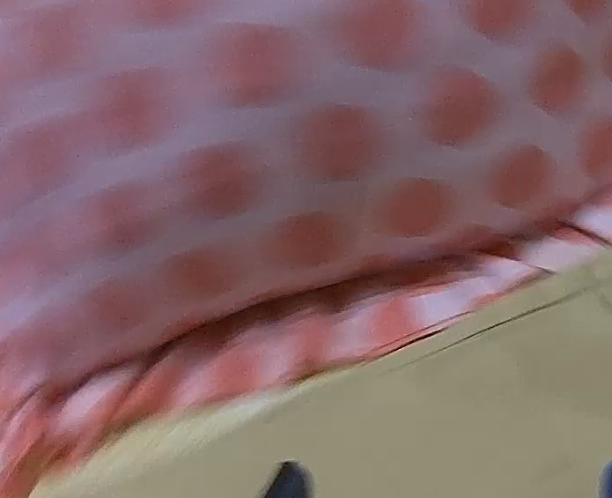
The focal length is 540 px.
What's the depth to the surface at column 166, row 275?
A: 186 mm B: 115 mm
Answer: A
What's the depth to the surface at column 356, row 376?
A: 282 mm B: 406 mm C: 196 mm
Answer: C
What's the depth to the surface at column 49, row 97?
A: 51 mm B: 30 mm C: 144 mm D: 85 mm
Answer: C
